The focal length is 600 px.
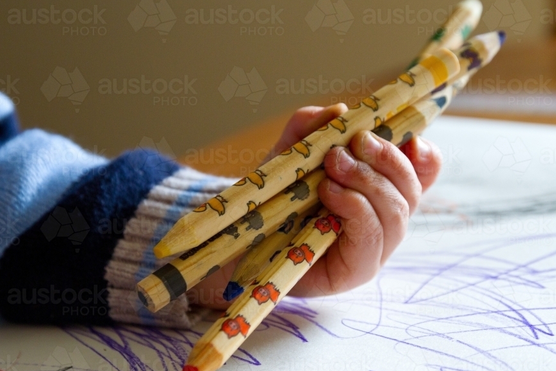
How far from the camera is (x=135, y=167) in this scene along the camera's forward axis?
1.15 ft

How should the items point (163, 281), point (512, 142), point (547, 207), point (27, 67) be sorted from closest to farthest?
point (163, 281)
point (547, 207)
point (512, 142)
point (27, 67)

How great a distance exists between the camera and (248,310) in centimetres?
23

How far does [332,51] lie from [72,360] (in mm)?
1091

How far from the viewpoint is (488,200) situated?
1.54 feet

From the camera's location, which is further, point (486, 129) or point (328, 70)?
point (328, 70)

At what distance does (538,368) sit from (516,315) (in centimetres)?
5

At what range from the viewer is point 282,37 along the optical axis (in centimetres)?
128

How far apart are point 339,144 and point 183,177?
0.37ft

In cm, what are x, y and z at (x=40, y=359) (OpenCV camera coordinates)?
(-11, 8, 29)

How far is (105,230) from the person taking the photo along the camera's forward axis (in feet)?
1.07

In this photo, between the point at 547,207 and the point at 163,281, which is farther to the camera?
the point at 547,207

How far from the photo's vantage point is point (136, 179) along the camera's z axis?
0.35 meters

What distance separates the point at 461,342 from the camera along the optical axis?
278 mm

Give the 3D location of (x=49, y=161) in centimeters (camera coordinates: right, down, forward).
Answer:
(-13, -1, 35)

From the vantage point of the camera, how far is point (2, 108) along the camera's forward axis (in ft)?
1.35

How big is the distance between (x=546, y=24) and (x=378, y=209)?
48.5 inches

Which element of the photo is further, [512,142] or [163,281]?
[512,142]

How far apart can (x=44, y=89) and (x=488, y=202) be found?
1.00 metres

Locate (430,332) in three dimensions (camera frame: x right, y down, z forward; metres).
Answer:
(0.07, 0.07, 0.29)

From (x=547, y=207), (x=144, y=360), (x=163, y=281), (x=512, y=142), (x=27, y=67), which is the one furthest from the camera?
(x=27, y=67)

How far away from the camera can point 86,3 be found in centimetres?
118

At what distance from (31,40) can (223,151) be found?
0.76 metres
